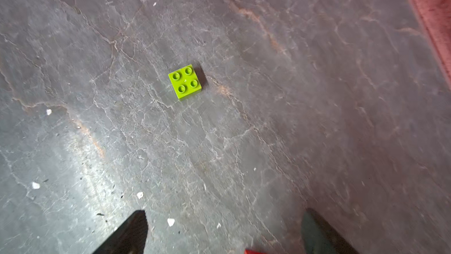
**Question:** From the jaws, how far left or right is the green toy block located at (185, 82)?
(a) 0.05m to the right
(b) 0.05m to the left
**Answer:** b

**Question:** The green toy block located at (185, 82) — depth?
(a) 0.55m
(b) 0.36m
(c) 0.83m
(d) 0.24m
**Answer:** d

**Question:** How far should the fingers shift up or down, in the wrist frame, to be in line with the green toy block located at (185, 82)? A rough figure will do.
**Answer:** 0.01m up

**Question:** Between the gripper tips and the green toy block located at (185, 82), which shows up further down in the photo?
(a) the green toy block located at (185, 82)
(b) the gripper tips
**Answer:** b

